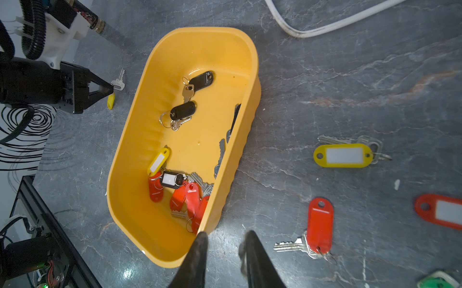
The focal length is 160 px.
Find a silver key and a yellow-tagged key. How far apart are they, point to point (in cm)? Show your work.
Silver key: pixel (119, 85), depth ≈ 35.9 cm
Yellow-tagged key: pixel (342, 155), depth ≈ 16.2 cm
Difference in the image plane ≈ 37.7 cm
Depth difference = 35.9 - 16.2 = 19.7 cm
Straight-line distance = √(difference in the image plane² + depth difference²) = √(37.7² + 19.7²) = 42.5 cm
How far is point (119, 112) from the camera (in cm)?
34.6
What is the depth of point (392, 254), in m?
0.14
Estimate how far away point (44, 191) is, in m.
0.45
